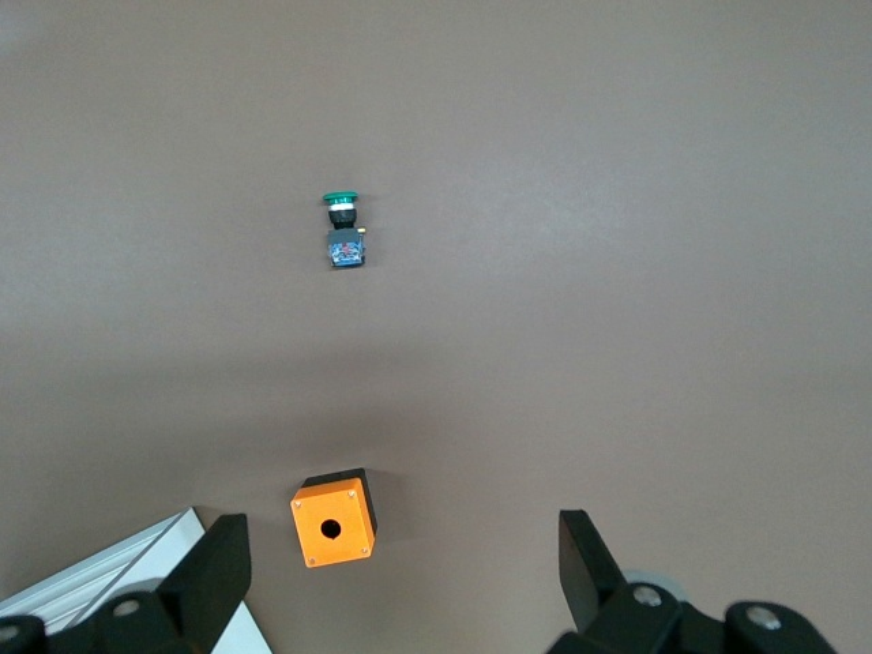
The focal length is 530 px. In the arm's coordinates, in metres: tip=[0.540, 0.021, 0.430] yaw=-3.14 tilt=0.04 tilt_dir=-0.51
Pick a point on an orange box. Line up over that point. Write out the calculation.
Orange box: at (331, 510)
Going straight down, the gripper lands at: (440, 344)
Error right in the image ≈ -0.115 m
Error up in the image ≈ -0.168 m
Image right, in the arm's axes = (cos(yaw), sin(yaw)) = (cos(-3.14), sin(-3.14)) = (-1.000, -0.002)
Image up, in the arm's axes = (-sin(yaw), cos(yaw)) = (0.002, -1.000)
Move = error right × image right + error up × image up = -0.115 × (-1.000, -0.002) + (-0.168) × (0.002, -1.000) = (0.115, 0.168) m
New position = tip + move = (0.540, 0.021) + (0.115, 0.168) = (0.655, 0.189) m
Length of the move = √(0.115² + 0.168²) = 0.204 m
Lined up before moving (within 0.02 m)? 0.204 ≥ 0.02, so no
